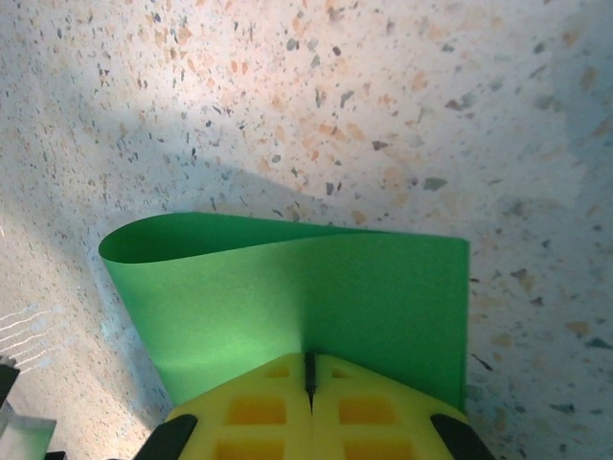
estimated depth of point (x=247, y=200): 9.2 centimeters
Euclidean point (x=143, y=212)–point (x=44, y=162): 8.3 centimeters
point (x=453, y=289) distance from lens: 6.5 centimeters
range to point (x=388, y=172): 6.7 centimeters
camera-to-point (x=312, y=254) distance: 8.0 centimeters
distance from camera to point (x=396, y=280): 7.1 centimeters
